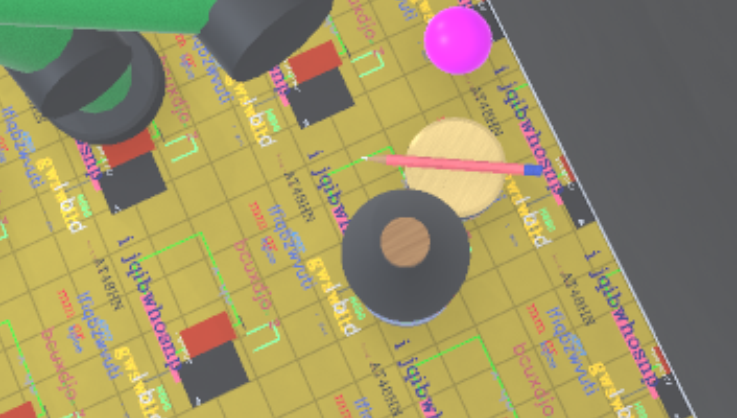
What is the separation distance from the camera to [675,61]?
44.02 inches

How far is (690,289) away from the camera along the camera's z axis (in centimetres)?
145.1

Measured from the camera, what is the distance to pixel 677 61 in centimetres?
111.2

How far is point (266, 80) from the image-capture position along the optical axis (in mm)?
1028

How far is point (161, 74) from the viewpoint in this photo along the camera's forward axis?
101.1 centimetres
